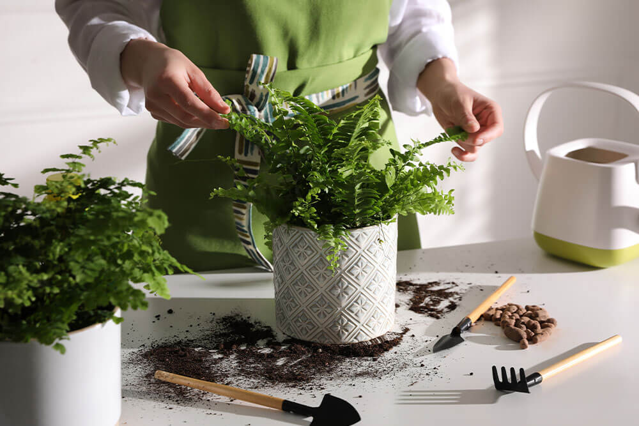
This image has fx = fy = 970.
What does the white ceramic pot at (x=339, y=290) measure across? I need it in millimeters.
around 133 millimetres
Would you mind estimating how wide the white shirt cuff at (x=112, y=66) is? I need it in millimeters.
around 121 millimetres
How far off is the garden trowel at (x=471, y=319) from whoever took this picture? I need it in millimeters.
around 1135 millimetres
